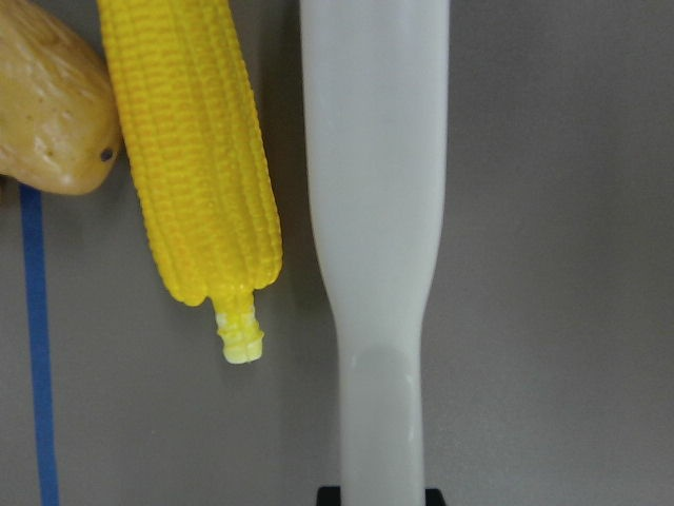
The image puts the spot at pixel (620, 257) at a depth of 21.5 cm.
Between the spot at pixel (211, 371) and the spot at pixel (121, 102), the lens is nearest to the spot at pixel (121, 102).
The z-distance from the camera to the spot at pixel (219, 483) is 25.2 cm.
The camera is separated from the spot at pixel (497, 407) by 23.4 cm.
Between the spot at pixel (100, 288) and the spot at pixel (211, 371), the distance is 6.6 cm.
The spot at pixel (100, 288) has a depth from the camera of 23.1 cm.
